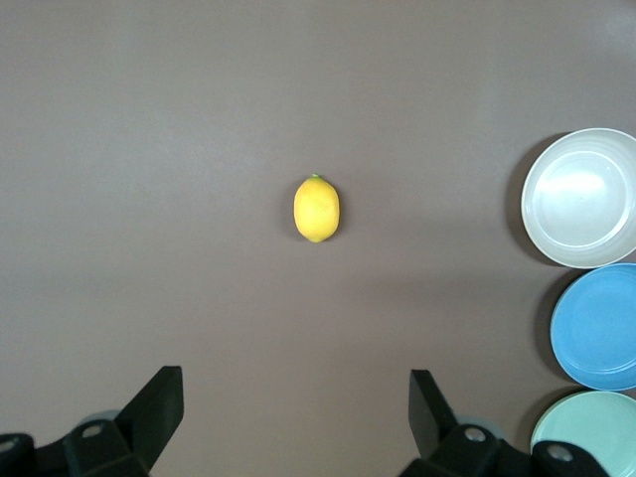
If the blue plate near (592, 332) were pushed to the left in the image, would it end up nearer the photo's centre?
Yes.
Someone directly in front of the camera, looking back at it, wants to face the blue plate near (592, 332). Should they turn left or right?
Left.
